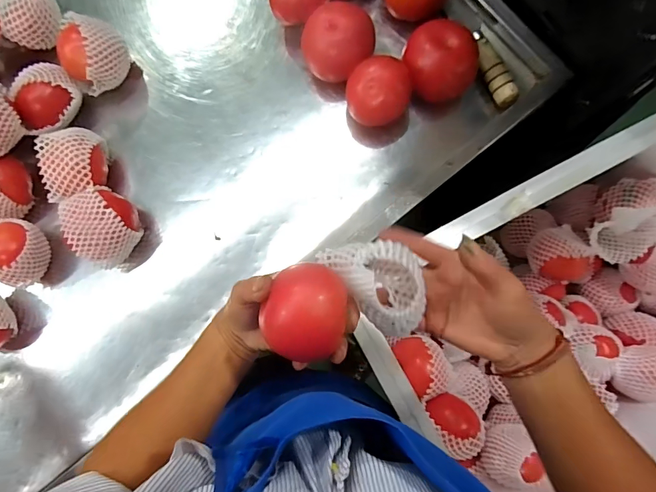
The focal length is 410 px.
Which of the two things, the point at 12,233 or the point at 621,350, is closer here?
the point at 12,233

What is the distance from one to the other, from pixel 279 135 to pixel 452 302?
0.326 meters

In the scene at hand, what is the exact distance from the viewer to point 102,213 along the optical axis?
18.51 inches

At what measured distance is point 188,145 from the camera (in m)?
0.545

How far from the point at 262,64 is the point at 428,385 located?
1.614 ft

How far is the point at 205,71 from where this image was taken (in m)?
0.565

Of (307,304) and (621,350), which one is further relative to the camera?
(621,350)

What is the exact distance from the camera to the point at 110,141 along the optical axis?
22.54 inches

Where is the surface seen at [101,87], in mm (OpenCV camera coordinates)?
(-299, -207, 523)

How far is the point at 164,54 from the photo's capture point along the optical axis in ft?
1.833

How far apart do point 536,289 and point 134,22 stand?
0.698 meters

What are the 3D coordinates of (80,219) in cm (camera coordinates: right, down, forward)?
(-30.0, -3.2, 46.8)

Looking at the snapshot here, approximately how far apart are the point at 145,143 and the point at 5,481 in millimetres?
491

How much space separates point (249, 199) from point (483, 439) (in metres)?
0.437

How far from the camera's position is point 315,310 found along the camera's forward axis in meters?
0.289

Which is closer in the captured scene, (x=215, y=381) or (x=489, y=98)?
(x=215, y=381)

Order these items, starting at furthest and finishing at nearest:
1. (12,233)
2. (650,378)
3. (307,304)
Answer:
(650,378) → (12,233) → (307,304)

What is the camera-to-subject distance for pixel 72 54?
19.93 inches

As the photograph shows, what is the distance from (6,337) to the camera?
500 millimetres

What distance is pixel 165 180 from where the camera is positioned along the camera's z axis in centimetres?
54.4

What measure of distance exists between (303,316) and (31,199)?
1.562ft

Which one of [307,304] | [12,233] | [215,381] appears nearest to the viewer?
[307,304]

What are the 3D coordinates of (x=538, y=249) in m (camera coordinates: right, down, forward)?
(0.301, 0.008, 0.632)
